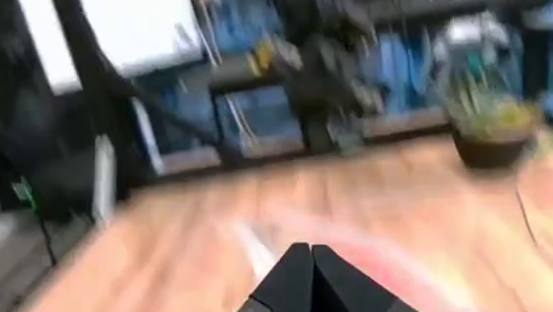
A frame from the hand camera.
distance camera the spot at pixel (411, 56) 3.1 m
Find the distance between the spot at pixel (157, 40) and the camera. 3.2 m
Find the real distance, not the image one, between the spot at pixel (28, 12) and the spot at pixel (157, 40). 0.9 m
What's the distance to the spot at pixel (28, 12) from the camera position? 2.6 m
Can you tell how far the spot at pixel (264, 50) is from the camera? 0.5 m
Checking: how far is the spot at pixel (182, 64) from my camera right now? 3.4 m
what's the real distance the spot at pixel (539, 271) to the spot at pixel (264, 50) 0.4 m
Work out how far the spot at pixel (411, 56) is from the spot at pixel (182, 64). 1.7 m
